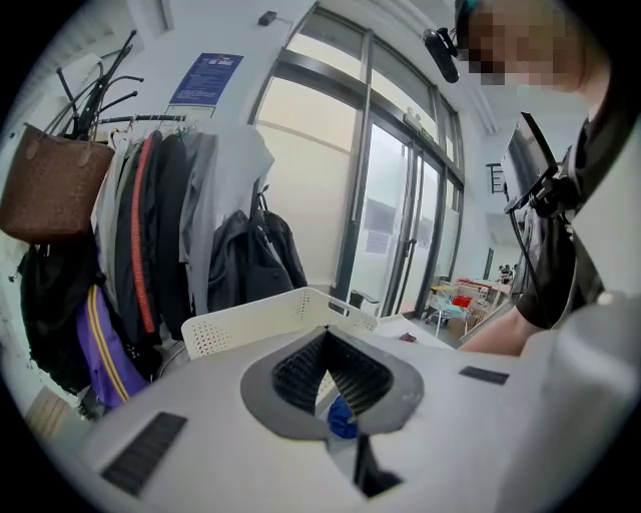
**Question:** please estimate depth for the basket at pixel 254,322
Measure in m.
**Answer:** Its depth is about 0.331 m.

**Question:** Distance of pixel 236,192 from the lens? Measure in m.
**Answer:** Its depth is about 0.537 m.

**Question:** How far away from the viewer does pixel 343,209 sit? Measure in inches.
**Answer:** It's 50.7 in away.

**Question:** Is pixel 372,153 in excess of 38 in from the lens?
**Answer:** yes

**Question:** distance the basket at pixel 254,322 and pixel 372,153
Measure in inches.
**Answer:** Roughly 64.4 in in a straight line.

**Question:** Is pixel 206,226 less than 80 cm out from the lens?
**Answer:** yes

